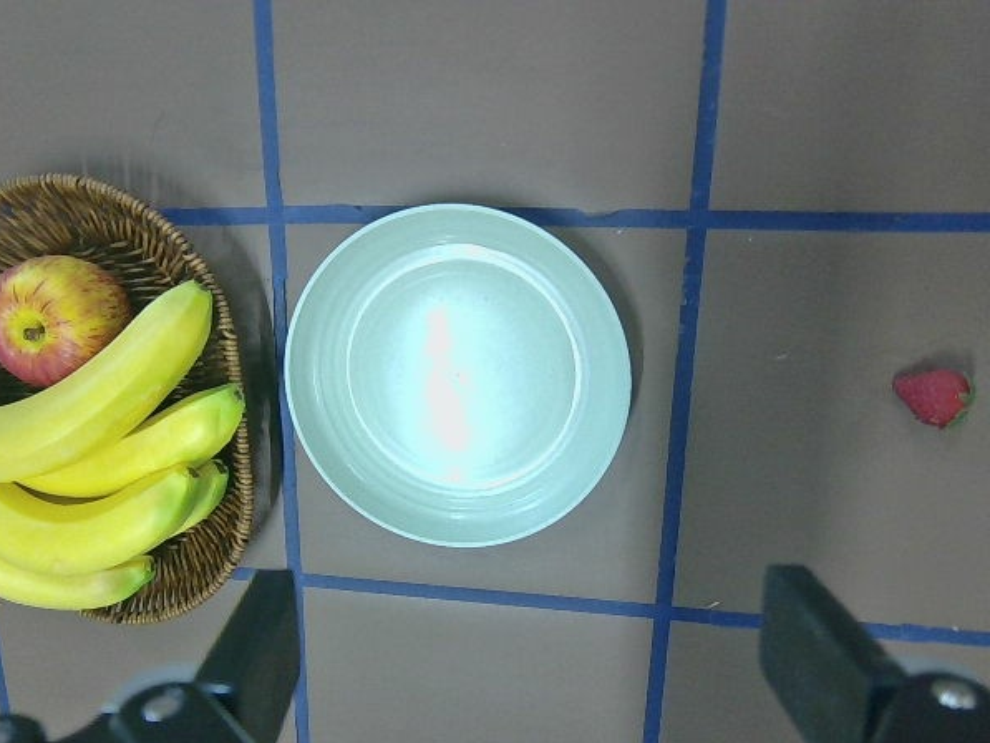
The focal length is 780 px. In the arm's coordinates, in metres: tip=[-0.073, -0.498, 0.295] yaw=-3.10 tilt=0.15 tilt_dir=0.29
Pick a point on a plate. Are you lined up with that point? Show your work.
Plate: at (456, 372)
Where the gripper would land: (577, 343)
Gap right in the picture ≈ -0.070 m
Gap up in the picture ≈ -0.019 m
Picture right, in the arm's axes = (cos(yaw), sin(yaw)) = (cos(-3.10), sin(-3.10)) = (-0.999, -0.042)
Picture up, in the arm's axes = (-sin(yaw), cos(yaw)) = (0.042, -0.999)
Move = gap right * picture right + gap up * picture up = -0.070 * (-0.999, -0.042) + (-0.019) * (0.042, -0.999) = (0.069, 0.022) m
Target = tip + move = (-0.073, -0.498) + (0.069, 0.022) = (-0.004, -0.476) m
Distance to move = sqrt(0.069^2 + 0.022^2) = 0.072 m
Lined up (within 0.02 m)? 0.072 >= 0.02, so no
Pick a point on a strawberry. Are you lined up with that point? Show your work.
Strawberry: at (941, 393)
Where the gripper would land: (577, 343)
Gap right in the picture ≈ 0.184 m
Gap up in the picture ≈ -0.023 m
Picture right, in the arm's axes = (cos(yaw), sin(yaw)) = (cos(-3.10), sin(-3.10)) = (-0.999, -0.042)
Picture up, in the arm's axes = (-sin(yaw), cos(yaw)) = (0.042, -0.999)
Move = gap right * picture right + gap up * picture up = 0.184 * (-0.999, -0.042) + (-0.023) * (0.042, -0.999) = (-0.185, 0.015) m
Target = tip + move = (-0.073, -0.498) + (-0.185, 0.015) = (-0.258, -0.483) m
Distance to move = sqrt((-0.185)^2 + 0.015^2) = 0.186 m
Lined up (within 0.02 m)? 0.186 >= 0.02, so no
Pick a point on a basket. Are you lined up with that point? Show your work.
Basket: at (48, 214)
Where the gripper would land: (577, 343)
Gap right in the picture ≈ -0.305 m
Gap up in the picture ≈ 0.075 m
Picture right, in the arm's axes = (cos(yaw), sin(yaw)) = (cos(-3.10), sin(-3.10)) = (-0.999, -0.042)
Picture up, in the arm's axes = (-sin(yaw), cos(yaw)) = (0.042, -0.999)
Move = gap right * picture right + gap up * picture up = -0.305 * (-0.999, -0.042) + 0.075 * (0.042, -0.999) = (0.308, -0.062) m
Target = tip + move = (-0.073, -0.498) + (0.308, -0.062) = (0.235, -0.560) m
Distance to move = sqrt(0.308^2 + (-0.062)^2) = 0.314 m
Lined up (within 0.02 m)? 0.314 >= 0.02, so no
